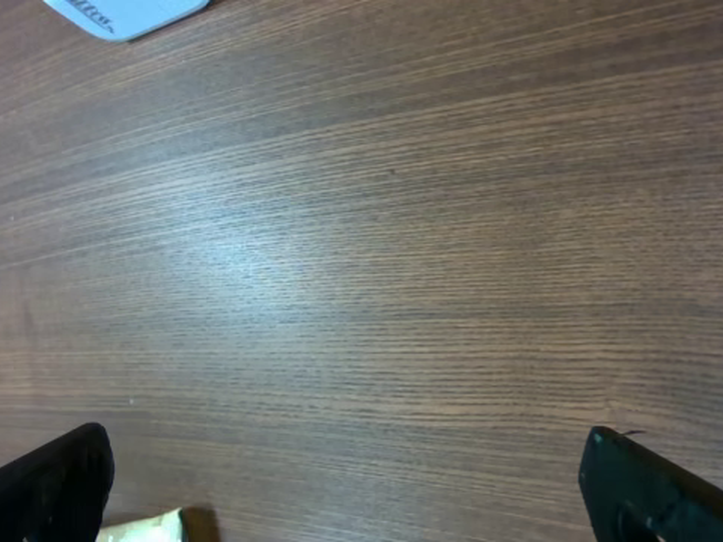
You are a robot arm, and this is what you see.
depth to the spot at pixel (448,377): 9.2 in
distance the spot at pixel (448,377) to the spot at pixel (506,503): 2.4 in
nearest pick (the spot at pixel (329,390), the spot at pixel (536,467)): the spot at pixel (536,467)
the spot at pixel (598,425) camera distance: 8.3 in
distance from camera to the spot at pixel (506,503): 8.8 in
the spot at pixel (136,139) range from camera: 11.8 in
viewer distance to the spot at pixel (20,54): 13.3 in
